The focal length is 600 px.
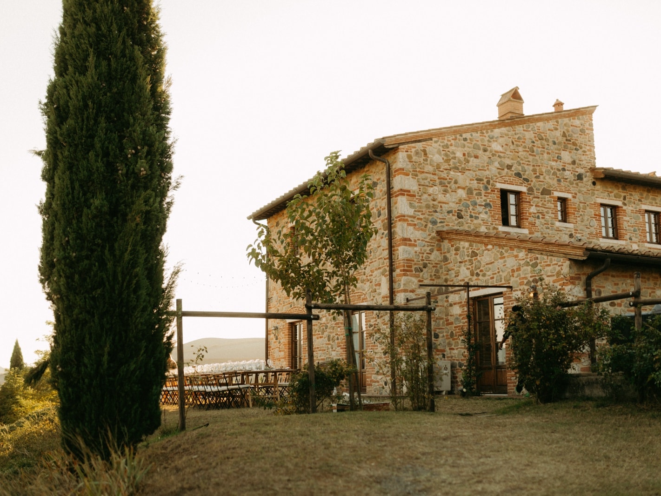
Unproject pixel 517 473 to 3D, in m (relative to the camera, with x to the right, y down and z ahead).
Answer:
(1.38, 1.67, 4.39)

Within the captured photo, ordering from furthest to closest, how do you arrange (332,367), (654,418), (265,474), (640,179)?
(640,179)
(332,367)
(654,418)
(265,474)

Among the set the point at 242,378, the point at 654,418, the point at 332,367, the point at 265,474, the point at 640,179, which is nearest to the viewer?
the point at 265,474

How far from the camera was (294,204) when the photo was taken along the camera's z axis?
30.1 ft

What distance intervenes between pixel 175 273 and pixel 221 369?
9.42 m

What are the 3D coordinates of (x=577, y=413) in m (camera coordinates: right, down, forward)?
(2.97, 1.99, 7.14)

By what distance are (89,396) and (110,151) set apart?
2.59 metres

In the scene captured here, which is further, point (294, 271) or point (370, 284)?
point (370, 284)

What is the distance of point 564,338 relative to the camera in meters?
8.02

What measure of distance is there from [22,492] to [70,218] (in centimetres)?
268

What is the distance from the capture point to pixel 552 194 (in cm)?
1405

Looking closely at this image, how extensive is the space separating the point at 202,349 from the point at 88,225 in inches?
127

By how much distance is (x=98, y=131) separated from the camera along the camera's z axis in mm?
6518

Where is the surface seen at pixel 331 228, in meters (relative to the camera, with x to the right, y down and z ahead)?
(0.02, -0.28, 8.85)

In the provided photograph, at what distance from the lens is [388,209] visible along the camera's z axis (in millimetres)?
12345

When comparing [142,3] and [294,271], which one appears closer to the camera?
[142,3]

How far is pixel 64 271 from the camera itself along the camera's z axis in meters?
6.21

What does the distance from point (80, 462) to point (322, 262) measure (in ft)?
15.3

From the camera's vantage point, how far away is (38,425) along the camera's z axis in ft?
35.6

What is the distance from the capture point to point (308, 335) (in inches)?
288

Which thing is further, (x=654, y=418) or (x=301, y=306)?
(x=301, y=306)

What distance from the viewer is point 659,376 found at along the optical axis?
650 cm

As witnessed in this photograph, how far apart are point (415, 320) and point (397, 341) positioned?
1.34 feet
